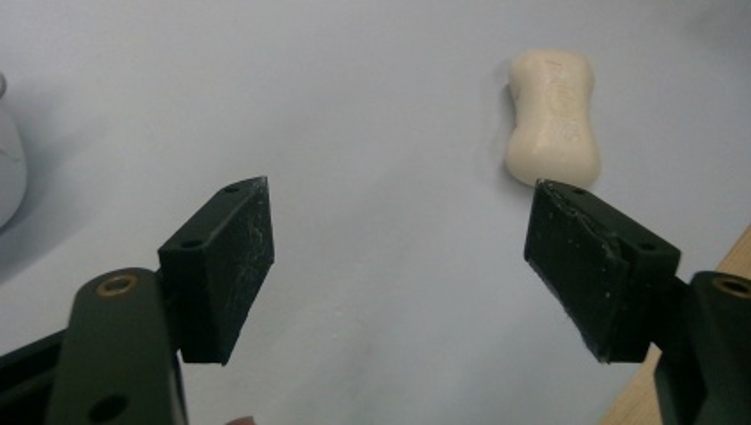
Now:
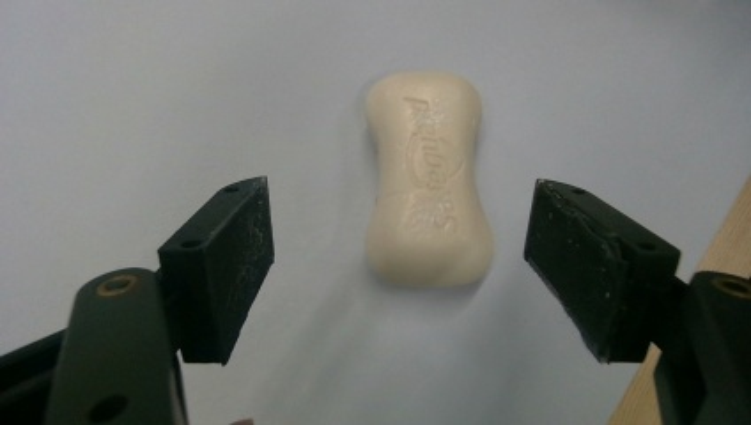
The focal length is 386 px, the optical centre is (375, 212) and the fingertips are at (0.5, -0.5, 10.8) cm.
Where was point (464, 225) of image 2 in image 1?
[585, 142]
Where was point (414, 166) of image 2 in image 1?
[551, 101]
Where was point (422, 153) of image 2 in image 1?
[557, 94]
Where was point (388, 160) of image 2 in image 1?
[532, 97]
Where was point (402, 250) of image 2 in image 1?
[541, 151]
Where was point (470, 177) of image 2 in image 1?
[587, 116]
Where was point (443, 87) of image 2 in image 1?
[572, 58]
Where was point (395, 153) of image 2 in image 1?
[538, 92]
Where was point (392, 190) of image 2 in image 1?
[535, 113]
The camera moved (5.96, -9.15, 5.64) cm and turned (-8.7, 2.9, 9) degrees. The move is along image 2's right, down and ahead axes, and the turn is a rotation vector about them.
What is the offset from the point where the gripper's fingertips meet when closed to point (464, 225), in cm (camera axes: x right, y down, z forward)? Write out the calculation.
In image 1: (585, 142)
Lens distortion: small
With the camera's turn undone = (585, 142) rotated by (8.7, -2.9, -9) degrees = (551, 50)
Shift in y = 50 − 225 = -175 px
Pixels from centre = 50 − 212 = -162 px
Depth = (focal length × move down − pixels from centre × move ahead) / shift = (386 × (-9.15) − (-162) × 5.64) / (-175) = (-3531.9 − (-913.68)) / (-175) = -2618.22 / (-175) = 15.0 cm
Right of the camera = (x − centre x) × depth / focal length = (464 − 375) × 15.0 / 386 = 3.5 cm
Down from the camera = (y − centre y) × depth / focal length = (225 − 212) × 15.0 / 386 = 0.5 cm
Offset = (right, down, depth) − fingertips = (3.5, 0.5, 15.0) − (0.5, -0.5, 10.8) = (3.0, 1.0, 4.2) cm
Would closing now pinch that exact spot? no
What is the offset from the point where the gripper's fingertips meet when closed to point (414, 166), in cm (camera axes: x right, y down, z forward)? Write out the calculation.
In image 1: (551, 101)
Lens distortion: small
With the camera's turn undone = (551, 101) rotated by (8.7, -2.9, -9) degrees = (513, 11)
Shift in y = 11 − 166 = -155 px
Pixels from centre = 11 − 212 = -201 px
Depth = (focal length × move down − pixels from centre × move ahead) / shift = (386 × (-9.15) − (-201) × 5.64) / (-155) = (-3531.9 − (-1133.64)) / (-155) = -2398.26 / (-155) = 15.5 cm
Right of the camera = (x − centre x) × depth / focal length = (414 − 375) × 15.5 / 386 = 1.6 cm
Down from the camera = (y − centre y) × depth / focal length = (166 − 212) × 15.5 / 386 = -1.8 cm
Offset = (right, down, depth) − fingertips = (1.6, -1.8, 15.5) − (0.5, -0.5, 10.8) = (1.1, -1.3, 4.7) cm
Would closing now pinch that exact spot? no
